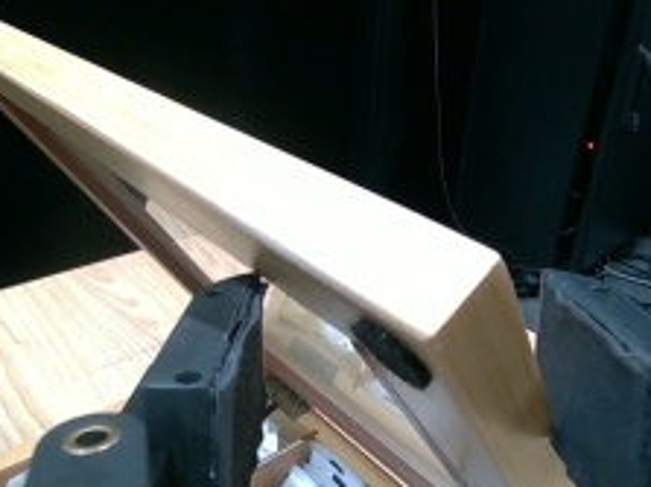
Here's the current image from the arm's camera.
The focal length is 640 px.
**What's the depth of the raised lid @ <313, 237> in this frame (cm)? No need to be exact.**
Roughly 8 cm.

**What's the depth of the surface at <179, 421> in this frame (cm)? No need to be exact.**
Roughly 7 cm.

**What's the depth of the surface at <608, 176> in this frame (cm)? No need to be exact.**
Roughly 166 cm.

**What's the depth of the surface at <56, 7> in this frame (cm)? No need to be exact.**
Roughly 94 cm.

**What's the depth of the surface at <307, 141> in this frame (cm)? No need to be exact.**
Roughly 138 cm.

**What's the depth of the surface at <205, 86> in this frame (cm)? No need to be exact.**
Roughly 115 cm.

